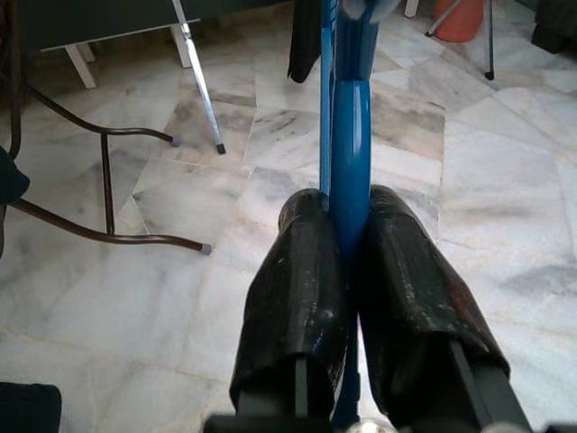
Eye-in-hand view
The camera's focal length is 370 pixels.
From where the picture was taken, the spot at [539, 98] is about 1.295 m away.
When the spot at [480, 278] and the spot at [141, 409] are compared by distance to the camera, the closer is the spot at [141, 409].
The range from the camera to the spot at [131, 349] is 0.790 m.
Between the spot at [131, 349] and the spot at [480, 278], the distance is 0.808 m.
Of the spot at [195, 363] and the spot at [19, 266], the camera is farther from the spot at [19, 266].
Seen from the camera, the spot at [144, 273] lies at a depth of 0.901 m.
